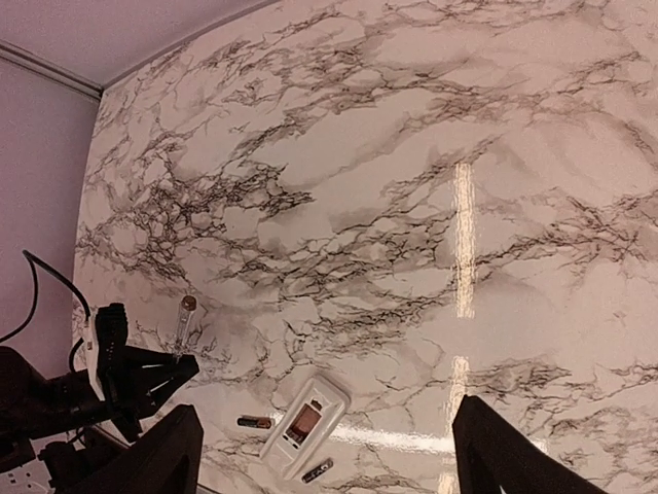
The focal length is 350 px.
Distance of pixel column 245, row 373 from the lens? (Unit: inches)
Maybe 15 in.

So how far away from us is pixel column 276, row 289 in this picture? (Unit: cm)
38 cm.

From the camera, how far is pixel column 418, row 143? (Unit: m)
Somewhere near 0.33 m.

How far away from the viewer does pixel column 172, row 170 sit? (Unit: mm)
Maybe 486 mm.

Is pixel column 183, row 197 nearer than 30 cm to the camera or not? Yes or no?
no

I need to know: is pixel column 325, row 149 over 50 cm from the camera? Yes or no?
no

